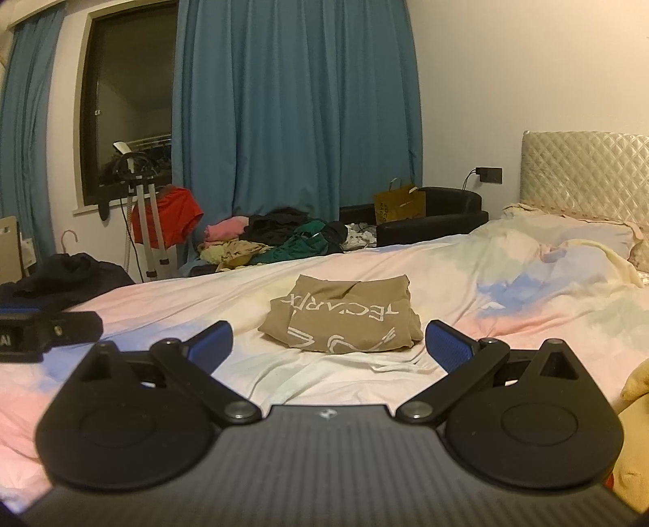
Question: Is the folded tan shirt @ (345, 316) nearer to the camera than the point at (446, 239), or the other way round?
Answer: the folded tan shirt @ (345, 316)

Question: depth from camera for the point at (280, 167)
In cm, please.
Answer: around 167.9 centimetres

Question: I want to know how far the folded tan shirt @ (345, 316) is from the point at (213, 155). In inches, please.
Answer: around 54.6 inches

